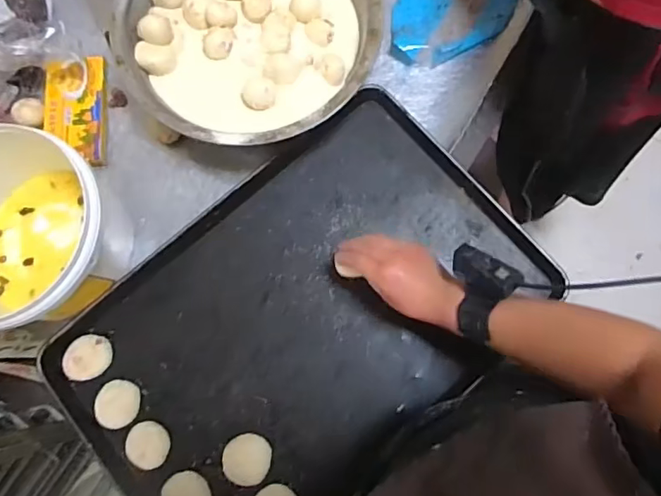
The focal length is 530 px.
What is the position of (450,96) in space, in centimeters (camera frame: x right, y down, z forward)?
(18.0, -22.8, 77.3)

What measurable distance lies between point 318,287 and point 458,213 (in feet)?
0.709

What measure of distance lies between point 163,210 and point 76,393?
0.855ft

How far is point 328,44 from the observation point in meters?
0.749

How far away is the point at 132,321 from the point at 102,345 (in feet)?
0.154

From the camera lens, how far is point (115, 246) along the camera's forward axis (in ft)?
2.406

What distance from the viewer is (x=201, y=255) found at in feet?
2.358

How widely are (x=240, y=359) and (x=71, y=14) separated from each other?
60.1 cm

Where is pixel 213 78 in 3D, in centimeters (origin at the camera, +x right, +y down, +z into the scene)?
(-16.4, -23.8, 73.1)

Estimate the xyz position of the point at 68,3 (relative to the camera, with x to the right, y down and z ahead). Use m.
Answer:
(-0.412, -0.385, 0.821)

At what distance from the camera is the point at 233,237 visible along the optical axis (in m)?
0.722

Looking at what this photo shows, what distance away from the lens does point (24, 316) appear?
0.592m

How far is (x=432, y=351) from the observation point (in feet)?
2.157

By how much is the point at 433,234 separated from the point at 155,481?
1.557 ft

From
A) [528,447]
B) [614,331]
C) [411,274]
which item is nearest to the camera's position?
[528,447]

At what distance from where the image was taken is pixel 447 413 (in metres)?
0.630

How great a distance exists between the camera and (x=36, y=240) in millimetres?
728

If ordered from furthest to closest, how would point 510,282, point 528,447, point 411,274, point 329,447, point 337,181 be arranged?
point 337,181, point 329,447, point 411,274, point 510,282, point 528,447

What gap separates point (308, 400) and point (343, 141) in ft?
1.167

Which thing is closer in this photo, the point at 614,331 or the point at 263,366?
the point at 614,331

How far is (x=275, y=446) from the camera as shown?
68.2 cm

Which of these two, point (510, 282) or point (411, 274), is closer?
point (510, 282)
